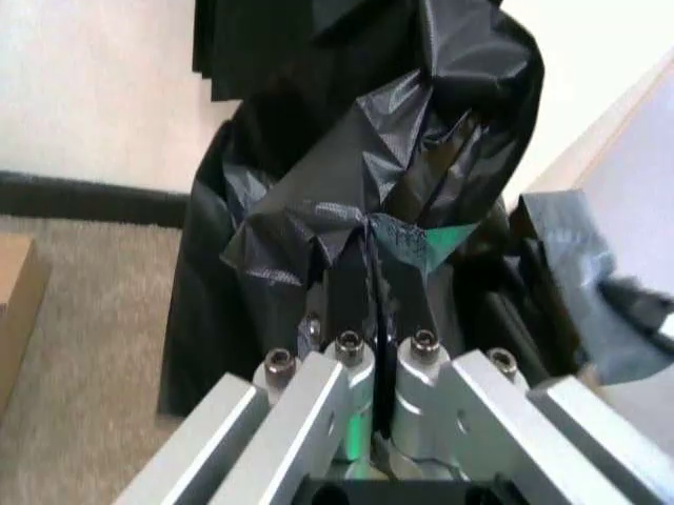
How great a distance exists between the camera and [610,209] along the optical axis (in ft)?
2.099

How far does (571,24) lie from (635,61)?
0.162m

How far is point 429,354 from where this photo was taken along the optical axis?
9.0cm

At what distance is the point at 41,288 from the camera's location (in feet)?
1.290

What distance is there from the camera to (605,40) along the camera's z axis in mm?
513

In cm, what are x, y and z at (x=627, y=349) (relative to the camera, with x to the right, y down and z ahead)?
(17.5, 4.2, 20.3)

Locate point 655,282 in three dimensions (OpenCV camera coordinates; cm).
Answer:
(53.8, 3.2, 57.0)

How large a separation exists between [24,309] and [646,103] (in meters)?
0.949

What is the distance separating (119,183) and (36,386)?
207mm

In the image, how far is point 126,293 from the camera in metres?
0.436

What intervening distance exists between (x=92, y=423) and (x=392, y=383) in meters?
0.387

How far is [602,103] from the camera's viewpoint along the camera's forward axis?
0.585 meters

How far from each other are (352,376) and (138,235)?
0.491m

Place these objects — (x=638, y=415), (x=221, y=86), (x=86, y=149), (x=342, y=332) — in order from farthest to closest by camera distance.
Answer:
(x=638, y=415) → (x=86, y=149) → (x=221, y=86) → (x=342, y=332)

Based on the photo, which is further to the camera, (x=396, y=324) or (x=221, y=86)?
(x=221, y=86)

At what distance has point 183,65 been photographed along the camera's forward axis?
0.394 meters

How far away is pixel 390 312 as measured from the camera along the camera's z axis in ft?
0.342

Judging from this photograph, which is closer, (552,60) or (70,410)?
(70,410)

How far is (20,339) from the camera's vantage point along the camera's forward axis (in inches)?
13.98

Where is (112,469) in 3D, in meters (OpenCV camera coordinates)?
(-0.224, 0.160, 0.337)

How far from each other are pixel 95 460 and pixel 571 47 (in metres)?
0.730

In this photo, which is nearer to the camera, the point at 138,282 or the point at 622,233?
the point at 138,282

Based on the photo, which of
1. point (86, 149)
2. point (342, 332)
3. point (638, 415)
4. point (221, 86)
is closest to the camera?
point (342, 332)
